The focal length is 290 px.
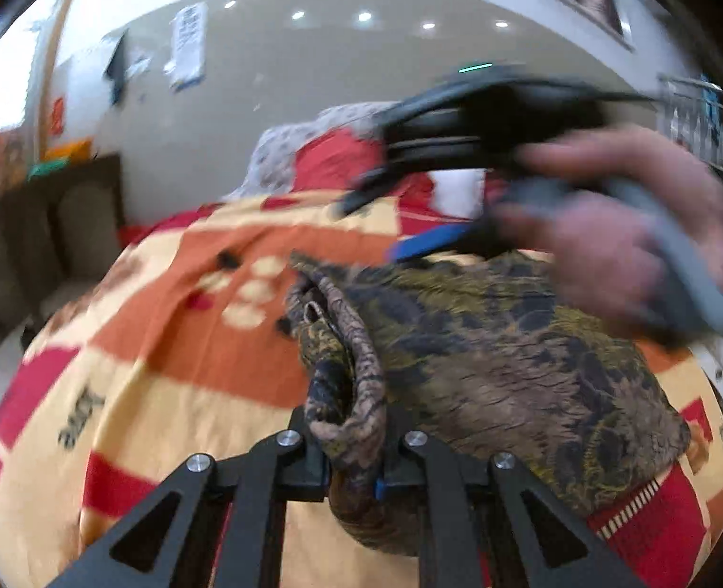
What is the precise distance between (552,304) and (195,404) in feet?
1.19

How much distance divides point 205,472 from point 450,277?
297 mm

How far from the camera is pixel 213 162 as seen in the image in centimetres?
116.3

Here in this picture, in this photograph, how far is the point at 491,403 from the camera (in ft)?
0.64

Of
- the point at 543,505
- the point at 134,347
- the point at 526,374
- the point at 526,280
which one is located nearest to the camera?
the point at 543,505

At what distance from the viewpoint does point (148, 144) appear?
106.2 centimetres

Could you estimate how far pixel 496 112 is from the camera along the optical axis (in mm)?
91

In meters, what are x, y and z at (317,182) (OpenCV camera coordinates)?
(-0.121, -0.314, 0.768)

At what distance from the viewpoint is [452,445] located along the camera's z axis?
0.16m

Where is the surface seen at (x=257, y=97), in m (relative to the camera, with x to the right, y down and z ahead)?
(-0.451, -0.892, 1.027)

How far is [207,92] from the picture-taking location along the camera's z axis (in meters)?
0.98

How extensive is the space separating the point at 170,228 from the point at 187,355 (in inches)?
11.13

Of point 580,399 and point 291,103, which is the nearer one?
point 580,399

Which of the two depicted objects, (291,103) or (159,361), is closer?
(159,361)

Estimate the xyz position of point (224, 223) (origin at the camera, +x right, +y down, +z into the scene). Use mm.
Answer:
(-200, -106, 386)

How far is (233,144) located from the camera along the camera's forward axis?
113.0 centimetres

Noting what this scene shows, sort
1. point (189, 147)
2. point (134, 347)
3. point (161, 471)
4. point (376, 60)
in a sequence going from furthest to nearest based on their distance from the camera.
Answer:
point (189, 147), point (376, 60), point (134, 347), point (161, 471)

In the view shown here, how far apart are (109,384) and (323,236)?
286 mm

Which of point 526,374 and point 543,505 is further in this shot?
point 526,374

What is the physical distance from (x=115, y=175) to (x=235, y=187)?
2.563 ft

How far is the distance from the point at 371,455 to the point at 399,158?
0.403 ft

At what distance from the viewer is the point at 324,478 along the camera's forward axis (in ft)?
0.22

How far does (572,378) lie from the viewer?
0.666ft
